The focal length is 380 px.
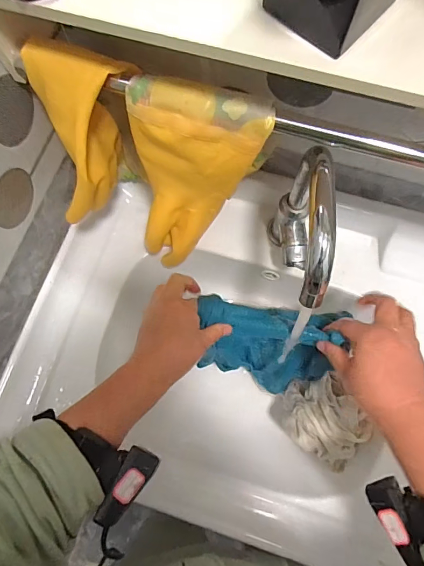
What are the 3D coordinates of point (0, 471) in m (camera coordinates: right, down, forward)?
(-0.172, 0.153, 0.312)

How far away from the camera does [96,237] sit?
1.972 ft

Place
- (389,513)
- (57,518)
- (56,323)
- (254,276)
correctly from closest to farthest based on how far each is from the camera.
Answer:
(57,518) < (389,513) < (56,323) < (254,276)

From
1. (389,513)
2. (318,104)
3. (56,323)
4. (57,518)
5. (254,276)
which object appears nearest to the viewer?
(57,518)

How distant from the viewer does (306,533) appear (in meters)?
0.496

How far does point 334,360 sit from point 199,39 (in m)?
0.340

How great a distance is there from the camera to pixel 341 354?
43.1cm

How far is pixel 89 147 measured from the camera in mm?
419

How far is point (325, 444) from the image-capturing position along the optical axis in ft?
1.658

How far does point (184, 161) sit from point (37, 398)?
381mm

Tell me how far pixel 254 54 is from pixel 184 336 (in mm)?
273

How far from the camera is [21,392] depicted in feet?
1.737

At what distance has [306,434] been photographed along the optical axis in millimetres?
514

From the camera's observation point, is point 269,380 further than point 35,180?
Yes

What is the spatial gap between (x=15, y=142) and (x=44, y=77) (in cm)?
9.6

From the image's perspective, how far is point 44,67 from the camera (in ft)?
1.154

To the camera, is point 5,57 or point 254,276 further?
point 254,276

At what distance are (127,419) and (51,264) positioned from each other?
0.296m

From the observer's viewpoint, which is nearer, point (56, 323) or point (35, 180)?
point (35, 180)

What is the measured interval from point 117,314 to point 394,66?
1.535ft

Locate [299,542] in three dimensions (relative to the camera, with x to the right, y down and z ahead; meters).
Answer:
(0.112, 0.331, 0.491)

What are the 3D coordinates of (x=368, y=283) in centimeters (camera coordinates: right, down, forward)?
(23.8, 0.0, 58.4)

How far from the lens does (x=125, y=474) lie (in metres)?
0.357
